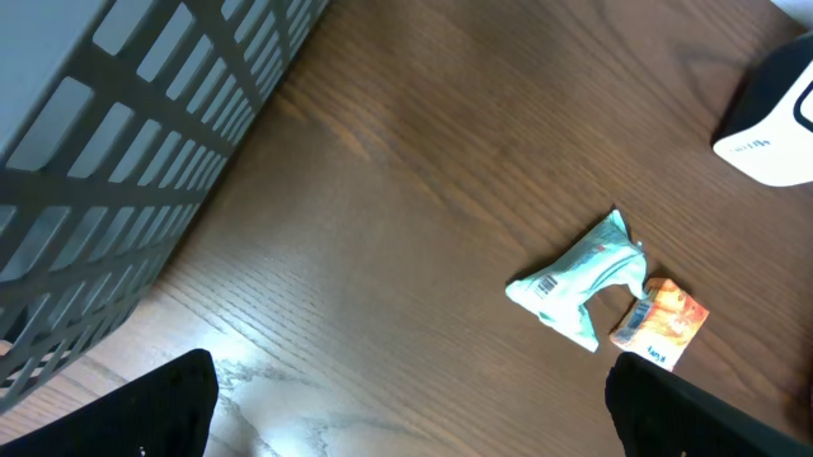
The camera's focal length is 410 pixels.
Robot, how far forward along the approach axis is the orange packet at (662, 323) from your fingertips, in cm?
21.6 cm.

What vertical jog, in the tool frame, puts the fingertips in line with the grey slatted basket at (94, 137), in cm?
Shift 4.2 cm up.

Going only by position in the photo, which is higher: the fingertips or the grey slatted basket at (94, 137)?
The grey slatted basket at (94, 137) is higher in the photo.

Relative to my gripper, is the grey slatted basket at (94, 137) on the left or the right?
Left!

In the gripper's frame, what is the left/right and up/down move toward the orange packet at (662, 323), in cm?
Go 22.3 cm right and 16.0 cm down.

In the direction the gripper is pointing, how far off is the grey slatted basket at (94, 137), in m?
The grey slatted basket at (94, 137): 0.057 m.

